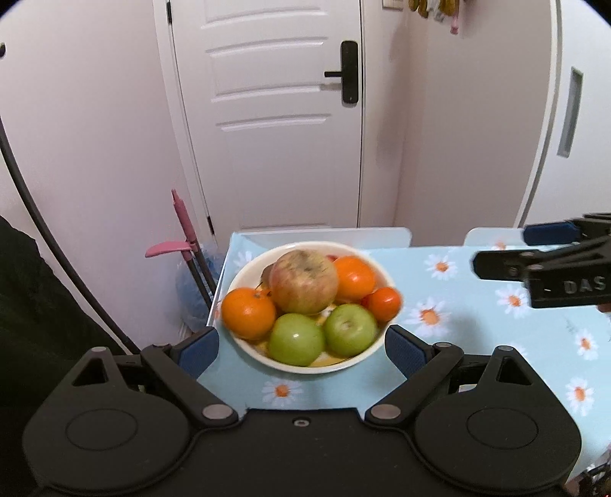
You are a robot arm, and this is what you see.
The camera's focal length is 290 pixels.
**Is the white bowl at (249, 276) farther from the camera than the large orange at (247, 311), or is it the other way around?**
the white bowl

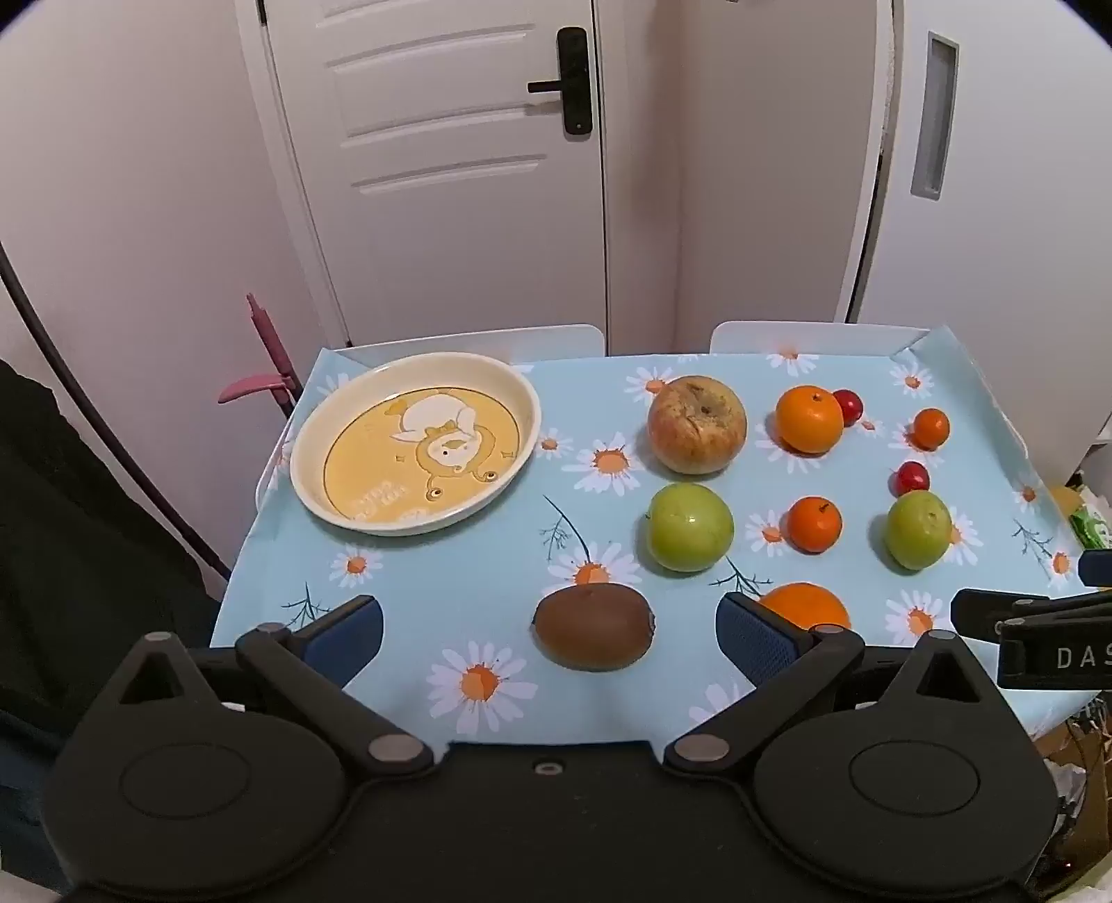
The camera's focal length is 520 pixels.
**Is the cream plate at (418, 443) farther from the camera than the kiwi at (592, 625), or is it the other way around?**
the cream plate

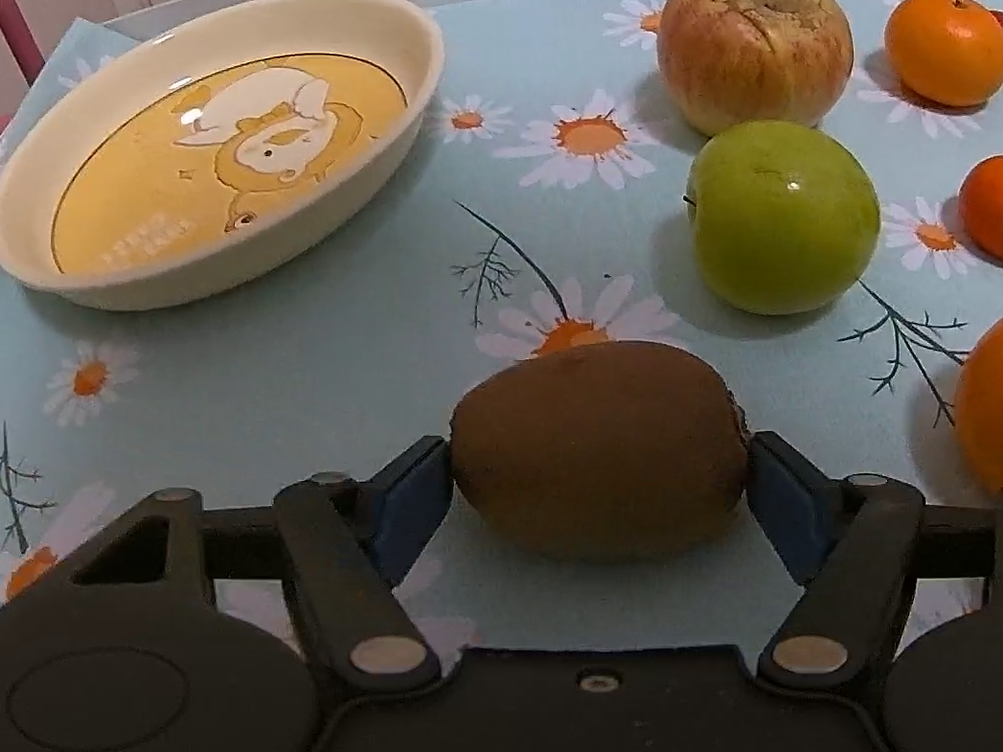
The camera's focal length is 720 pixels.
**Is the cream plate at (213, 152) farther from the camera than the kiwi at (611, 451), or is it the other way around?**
the cream plate

